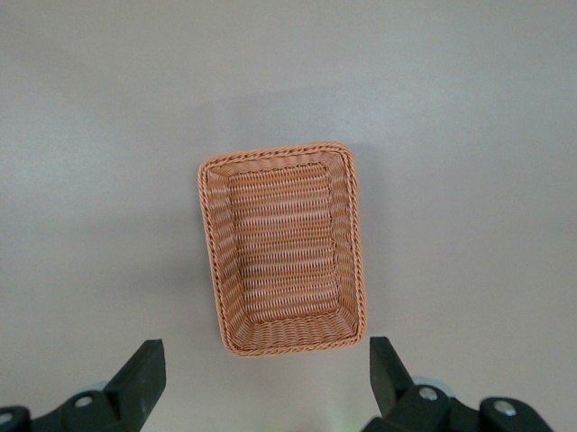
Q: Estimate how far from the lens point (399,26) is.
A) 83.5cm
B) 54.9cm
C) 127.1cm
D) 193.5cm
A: B) 54.9cm
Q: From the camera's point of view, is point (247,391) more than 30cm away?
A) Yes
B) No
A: A) Yes
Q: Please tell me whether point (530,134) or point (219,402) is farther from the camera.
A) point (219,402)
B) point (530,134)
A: A) point (219,402)
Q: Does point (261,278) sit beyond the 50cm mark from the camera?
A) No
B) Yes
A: B) Yes
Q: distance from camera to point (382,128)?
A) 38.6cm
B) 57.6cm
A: B) 57.6cm
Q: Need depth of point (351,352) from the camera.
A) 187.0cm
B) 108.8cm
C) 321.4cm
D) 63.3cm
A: D) 63.3cm
